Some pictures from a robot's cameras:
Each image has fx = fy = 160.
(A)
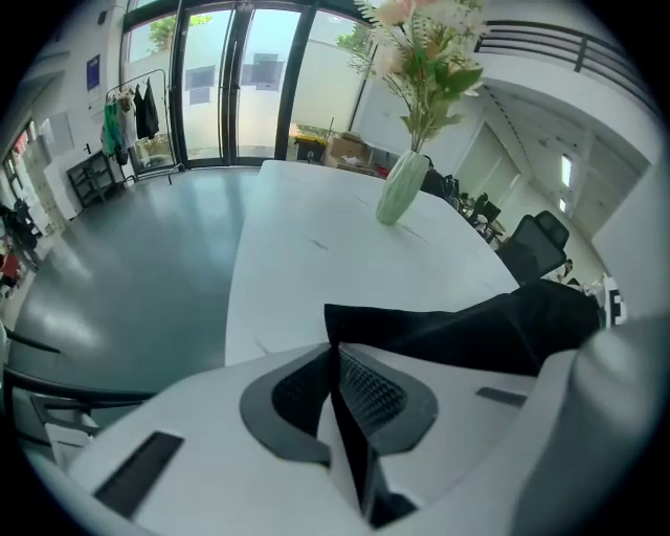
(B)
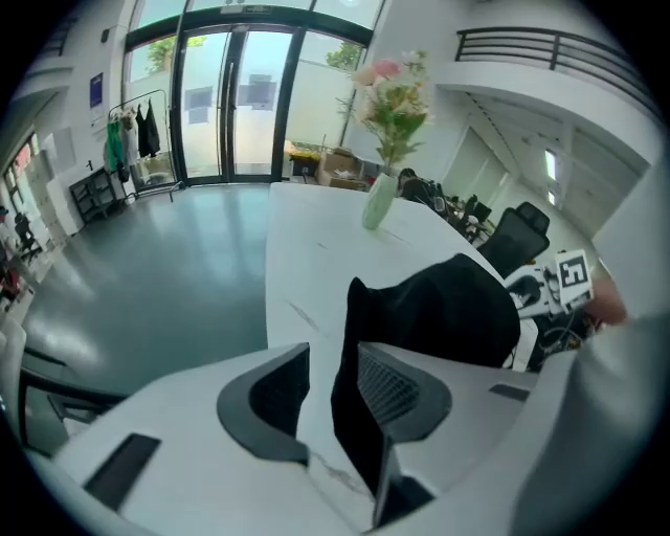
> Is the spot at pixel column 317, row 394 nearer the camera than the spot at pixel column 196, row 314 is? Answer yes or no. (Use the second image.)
yes
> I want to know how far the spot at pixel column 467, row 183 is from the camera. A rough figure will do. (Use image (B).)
Depth: 310 cm.
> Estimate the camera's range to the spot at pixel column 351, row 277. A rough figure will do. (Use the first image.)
The camera is 18 cm from the spot at pixel column 351, row 277.
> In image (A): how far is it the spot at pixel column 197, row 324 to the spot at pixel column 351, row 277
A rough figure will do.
Approximately 103 cm.
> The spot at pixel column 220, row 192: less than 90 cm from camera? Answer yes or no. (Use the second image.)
no
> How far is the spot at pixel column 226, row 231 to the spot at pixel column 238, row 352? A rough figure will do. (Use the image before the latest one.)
Approximately 144 cm.
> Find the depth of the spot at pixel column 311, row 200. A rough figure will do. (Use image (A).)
Somewhere near 26 cm.
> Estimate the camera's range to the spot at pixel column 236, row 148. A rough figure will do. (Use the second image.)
Around 185 cm.
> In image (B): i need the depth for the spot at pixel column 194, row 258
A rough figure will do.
The depth is 109 cm.
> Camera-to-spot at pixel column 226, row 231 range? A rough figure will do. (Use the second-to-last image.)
120 cm or so.
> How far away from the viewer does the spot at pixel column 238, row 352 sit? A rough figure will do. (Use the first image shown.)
I'd say 10 cm.
